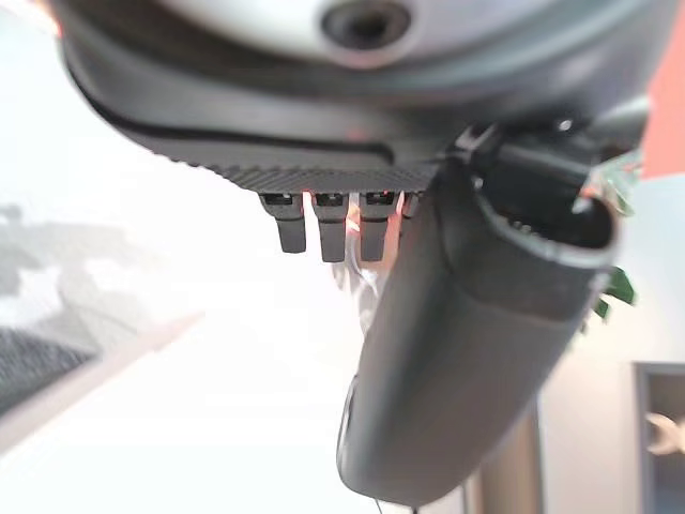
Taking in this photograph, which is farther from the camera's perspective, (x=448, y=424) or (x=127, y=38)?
(x=448, y=424)

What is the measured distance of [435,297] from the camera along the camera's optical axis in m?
0.063

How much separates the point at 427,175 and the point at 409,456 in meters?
0.074

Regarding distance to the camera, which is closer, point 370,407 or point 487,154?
point 487,154

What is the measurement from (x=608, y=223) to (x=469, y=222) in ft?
0.078

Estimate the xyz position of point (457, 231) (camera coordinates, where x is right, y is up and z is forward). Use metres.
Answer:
(0.018, 0.007, 0.058)

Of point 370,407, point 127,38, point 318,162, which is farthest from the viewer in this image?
point 370,407

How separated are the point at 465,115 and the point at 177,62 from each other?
0.145ft

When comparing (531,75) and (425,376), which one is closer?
(531,75)

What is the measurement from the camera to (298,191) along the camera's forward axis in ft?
0.295

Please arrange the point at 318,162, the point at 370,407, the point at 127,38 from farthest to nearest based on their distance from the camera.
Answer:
1. the point at 370,407
2. the point at 318,162
3. the point at 127,38

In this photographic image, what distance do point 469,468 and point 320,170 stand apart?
0.086m

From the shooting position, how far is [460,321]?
61 mm

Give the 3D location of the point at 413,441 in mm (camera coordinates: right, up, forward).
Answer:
(14, -44, 83)

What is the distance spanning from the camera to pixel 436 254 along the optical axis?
0.204 ft

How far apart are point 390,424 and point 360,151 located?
67 millimetres

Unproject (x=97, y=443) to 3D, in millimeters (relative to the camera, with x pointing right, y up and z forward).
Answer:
(-155, -103, 189)

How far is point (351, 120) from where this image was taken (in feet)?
0.174

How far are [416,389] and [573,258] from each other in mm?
43

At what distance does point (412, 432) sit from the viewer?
81mm

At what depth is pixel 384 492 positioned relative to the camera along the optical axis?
10.2 cm

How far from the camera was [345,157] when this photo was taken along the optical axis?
0.211 ft

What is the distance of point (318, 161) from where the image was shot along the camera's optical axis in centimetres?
6.6
